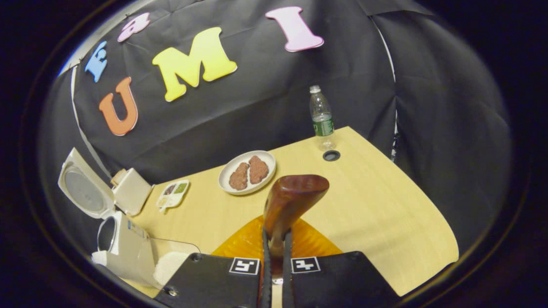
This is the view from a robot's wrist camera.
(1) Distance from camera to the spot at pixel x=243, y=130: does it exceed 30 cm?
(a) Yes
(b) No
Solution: (a)
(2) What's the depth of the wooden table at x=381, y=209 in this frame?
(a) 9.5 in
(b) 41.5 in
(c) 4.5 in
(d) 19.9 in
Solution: (a)
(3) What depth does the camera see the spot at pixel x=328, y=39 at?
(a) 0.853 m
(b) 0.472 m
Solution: (b)
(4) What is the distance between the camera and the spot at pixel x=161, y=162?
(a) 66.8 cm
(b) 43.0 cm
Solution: (a)
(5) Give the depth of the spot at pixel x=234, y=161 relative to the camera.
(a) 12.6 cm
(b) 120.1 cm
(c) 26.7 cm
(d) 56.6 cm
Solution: (d)
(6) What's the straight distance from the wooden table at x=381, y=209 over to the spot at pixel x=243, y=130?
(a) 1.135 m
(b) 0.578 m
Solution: (b)
